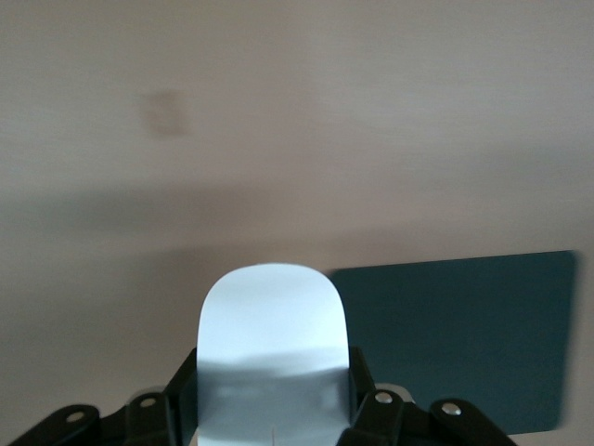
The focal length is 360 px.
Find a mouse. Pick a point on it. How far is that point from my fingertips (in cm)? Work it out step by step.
Where the fingertips would meet: at (277, 363), depth ≈ 16.4 cm
Mouse: at (273, 345), depth ≈ 13.6 cm
Forward = object depth - fingertip depth = 13.6 - 16.4 = -2.8 cm
Right of the fingertips ≈ 0.0 cm
Down from the fingertips ≈ -1.8 cm
Straight-line distance = √(forward² + right² + down²) = √((-2.8)² + 0.0² + (-1.8)²) = 3.3 cm
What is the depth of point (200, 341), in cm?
13.6
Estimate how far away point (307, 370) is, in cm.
13.5
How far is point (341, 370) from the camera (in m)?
0.136
